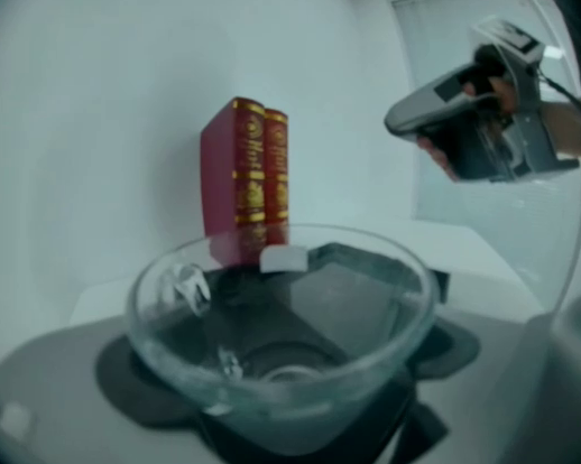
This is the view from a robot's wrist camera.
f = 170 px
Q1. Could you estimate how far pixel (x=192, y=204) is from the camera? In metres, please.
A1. Maybe 0.317 metres.

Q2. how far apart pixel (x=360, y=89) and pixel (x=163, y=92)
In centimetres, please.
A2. Just about 99.7 centimetres.

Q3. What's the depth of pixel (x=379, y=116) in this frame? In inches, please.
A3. About 31.8 inches from the camera.

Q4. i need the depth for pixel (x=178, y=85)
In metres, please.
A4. Maybe 0.235 metres.

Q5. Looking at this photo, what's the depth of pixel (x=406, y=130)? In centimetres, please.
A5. About 12.8 centimetres from the camera.

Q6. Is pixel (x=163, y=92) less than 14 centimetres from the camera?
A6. no

